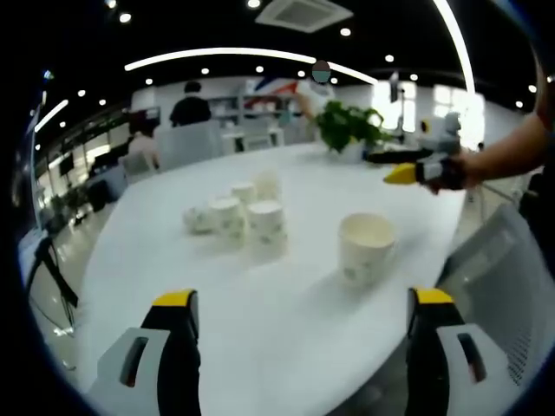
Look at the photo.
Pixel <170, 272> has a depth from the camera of 24.9 cm.
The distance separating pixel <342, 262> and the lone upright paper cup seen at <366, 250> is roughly 4.4 cm.
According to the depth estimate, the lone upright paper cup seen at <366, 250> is 18.4 cm from the camera.
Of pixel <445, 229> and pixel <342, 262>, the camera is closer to pixel <342, 262>.
